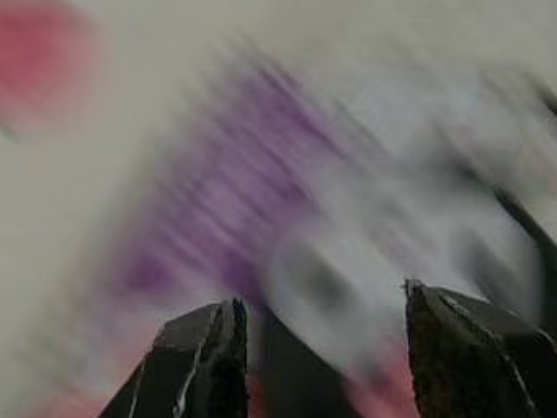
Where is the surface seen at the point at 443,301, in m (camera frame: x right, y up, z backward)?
(0.024, -0.013, -0.097)

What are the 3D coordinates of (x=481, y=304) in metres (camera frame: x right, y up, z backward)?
(0.028, -0.013, -0.091)

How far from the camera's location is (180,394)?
0.074 m

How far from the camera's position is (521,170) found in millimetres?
296

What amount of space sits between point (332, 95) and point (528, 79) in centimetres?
9.7

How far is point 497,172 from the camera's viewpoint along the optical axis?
0.294 meters

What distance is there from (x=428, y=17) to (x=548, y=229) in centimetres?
12.0

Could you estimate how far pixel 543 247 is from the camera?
0.286m

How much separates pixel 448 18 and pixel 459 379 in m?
0.284

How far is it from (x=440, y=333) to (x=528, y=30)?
0.945 feet

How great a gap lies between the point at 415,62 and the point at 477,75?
30 millimetres

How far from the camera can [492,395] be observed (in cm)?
7.2

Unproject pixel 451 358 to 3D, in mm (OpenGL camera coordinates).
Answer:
(23, -20, -87)

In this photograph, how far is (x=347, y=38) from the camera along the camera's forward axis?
31.9 centimetres

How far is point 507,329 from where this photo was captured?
80 mm

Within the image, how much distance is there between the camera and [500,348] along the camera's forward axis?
76mm

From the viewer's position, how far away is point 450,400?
0.088m

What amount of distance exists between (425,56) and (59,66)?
16.9 centimetres
